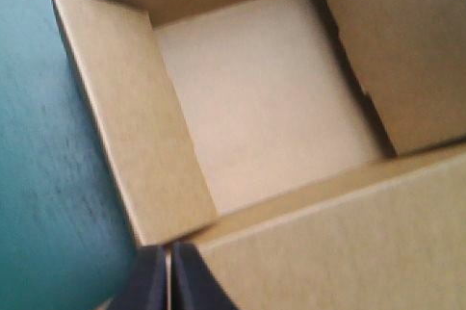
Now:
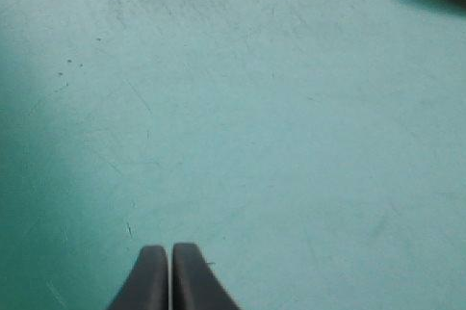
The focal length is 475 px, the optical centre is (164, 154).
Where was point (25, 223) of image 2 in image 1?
out of view
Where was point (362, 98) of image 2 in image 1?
out of view
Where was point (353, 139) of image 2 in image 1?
out of view
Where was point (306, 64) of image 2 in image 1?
hidden
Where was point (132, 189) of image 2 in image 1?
out of view
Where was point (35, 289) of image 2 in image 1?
out of view
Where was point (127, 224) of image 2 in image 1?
out of view
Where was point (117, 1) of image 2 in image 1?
[34, 200]
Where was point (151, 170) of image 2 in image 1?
out of view
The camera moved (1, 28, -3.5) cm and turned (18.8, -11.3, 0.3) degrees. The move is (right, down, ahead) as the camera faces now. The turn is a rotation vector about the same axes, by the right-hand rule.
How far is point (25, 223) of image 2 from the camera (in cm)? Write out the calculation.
Match in image 1: out of view, so can't triangulate
Depth ≈ 28.9 cm
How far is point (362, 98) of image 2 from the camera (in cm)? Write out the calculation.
Match in image 1: out of view, so can't triangulate
Depth ≈ 31.2 cm
